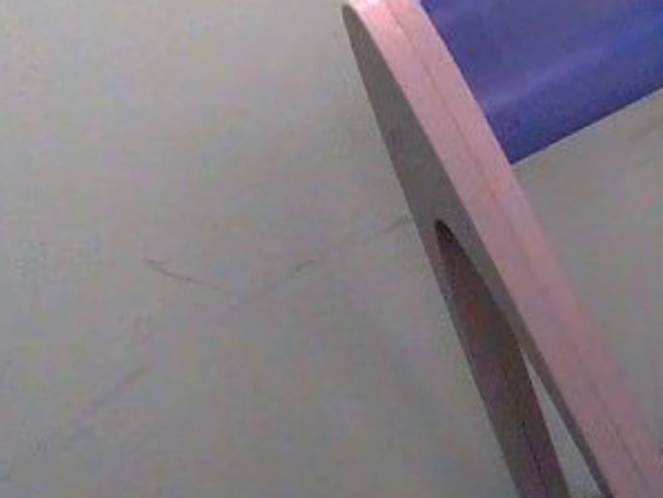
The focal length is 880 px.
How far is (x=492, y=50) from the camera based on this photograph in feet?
0.920

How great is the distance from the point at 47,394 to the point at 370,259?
0.509 feet

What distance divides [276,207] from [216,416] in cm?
10.3

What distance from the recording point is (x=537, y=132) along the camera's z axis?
0.286 meters

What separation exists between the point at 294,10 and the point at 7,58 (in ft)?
0.392

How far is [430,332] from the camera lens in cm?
44.2

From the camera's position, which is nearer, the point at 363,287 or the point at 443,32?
the point at 443,32

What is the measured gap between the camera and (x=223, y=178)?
40.7cm

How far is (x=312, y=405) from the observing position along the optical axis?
17.25 inches

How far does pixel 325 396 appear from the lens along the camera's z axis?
439 mm

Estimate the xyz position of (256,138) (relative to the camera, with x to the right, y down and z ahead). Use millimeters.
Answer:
(-32, -50, 405)

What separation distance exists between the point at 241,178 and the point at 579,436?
0.648 feet

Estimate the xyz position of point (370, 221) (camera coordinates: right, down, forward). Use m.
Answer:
(0.020, -0.014, 0.425)

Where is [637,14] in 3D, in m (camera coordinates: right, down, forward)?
(0.103, -0.079, 0.281)

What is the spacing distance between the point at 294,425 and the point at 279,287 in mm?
69

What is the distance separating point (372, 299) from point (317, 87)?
106 millimetres

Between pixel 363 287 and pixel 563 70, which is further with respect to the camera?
pixel 363 287

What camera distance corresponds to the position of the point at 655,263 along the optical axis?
44.7 cm

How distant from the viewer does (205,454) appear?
17.11 inches

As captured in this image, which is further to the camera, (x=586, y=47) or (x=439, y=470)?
(x=439, y=470)

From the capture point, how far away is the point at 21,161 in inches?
15.39
